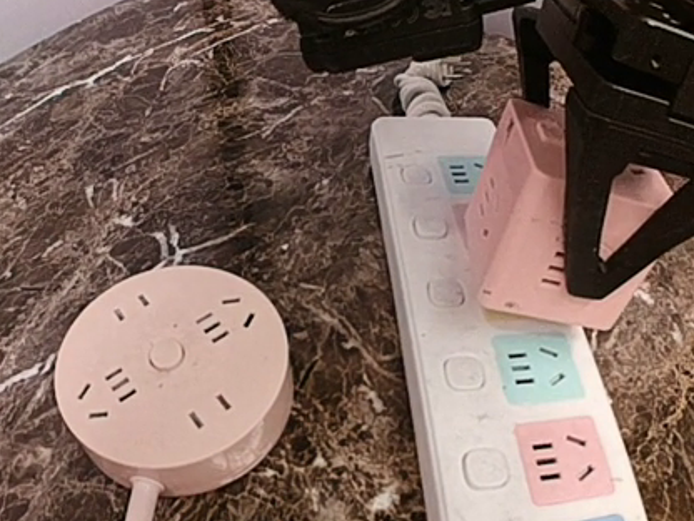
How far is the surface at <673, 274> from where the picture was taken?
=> Roughly 300 mm
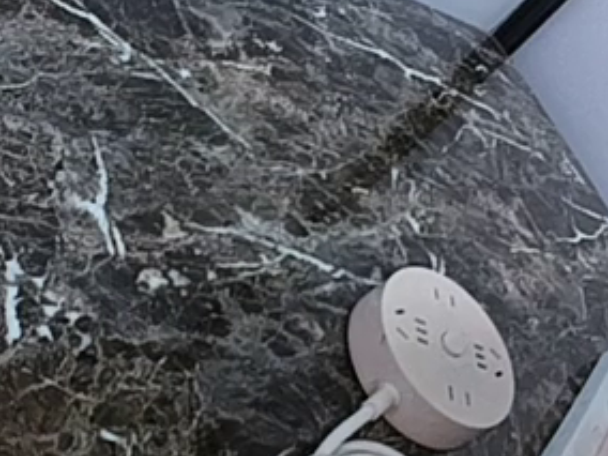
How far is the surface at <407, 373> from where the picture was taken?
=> Roughly 353 mm
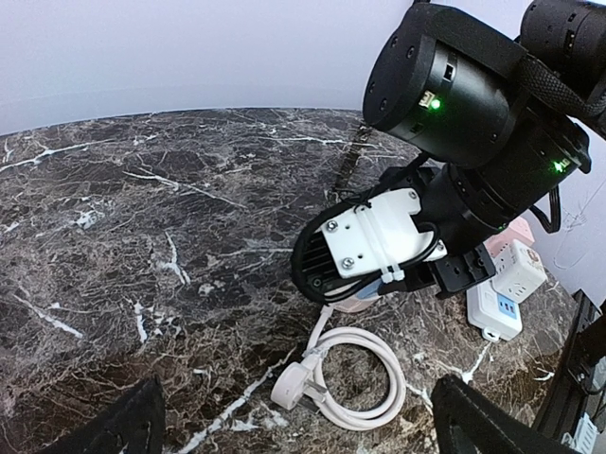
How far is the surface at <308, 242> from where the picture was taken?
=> Roughly 192 mm
